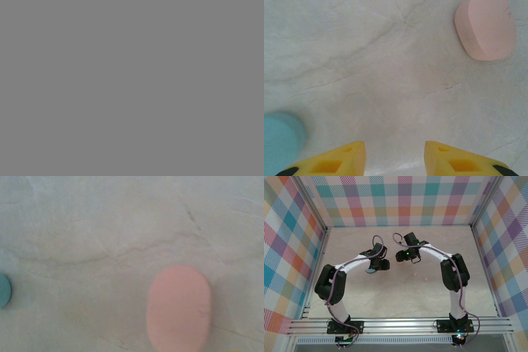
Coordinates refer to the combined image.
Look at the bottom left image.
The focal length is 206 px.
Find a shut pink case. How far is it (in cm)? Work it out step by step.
Position in the image: (179, 311)
Opposite edges: (147, 312), (211, 312)
Apparent size = 211 - 147 = 64 px
True size ~ 4.1 cm
Distance from the camera = focal length * true size / apparent size = 206 * 4.1 / 64 = 13.2 cm
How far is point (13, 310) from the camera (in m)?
0.20
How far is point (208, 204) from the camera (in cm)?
14.9
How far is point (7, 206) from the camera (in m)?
0.21
